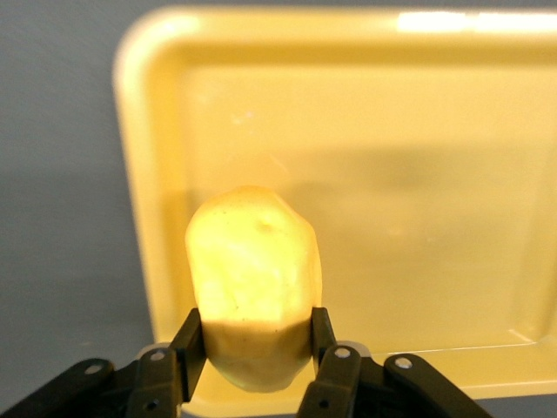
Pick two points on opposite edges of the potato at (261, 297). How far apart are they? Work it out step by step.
Actual size ≈ 9.1 cm
Endpoints: (241, 188), (278, 390)
Size in the image = sqrt((278 - 241)^2 + (390 - 188)^2) = 205 px
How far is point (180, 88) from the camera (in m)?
0.196
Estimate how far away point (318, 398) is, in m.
0.087
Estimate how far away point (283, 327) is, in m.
0.137
